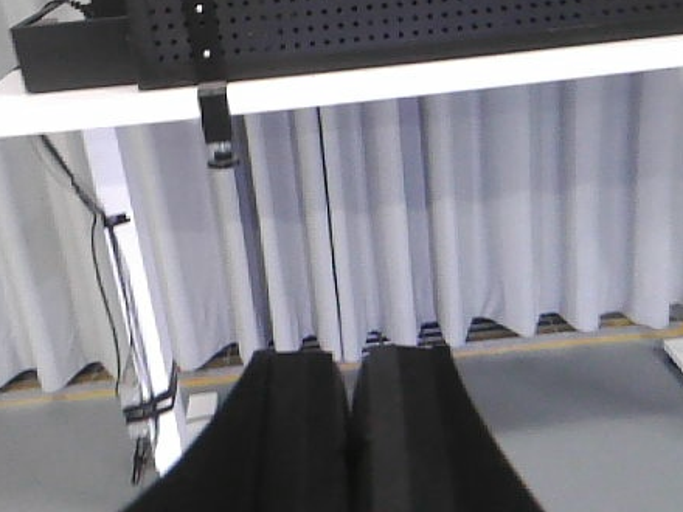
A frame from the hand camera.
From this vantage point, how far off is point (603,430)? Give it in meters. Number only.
1.53
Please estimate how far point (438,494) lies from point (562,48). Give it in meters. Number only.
0.82
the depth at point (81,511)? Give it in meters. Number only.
1.45
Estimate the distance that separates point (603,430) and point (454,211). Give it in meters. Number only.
0.52
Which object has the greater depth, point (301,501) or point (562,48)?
point (562,48)
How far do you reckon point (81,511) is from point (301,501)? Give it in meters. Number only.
1.51
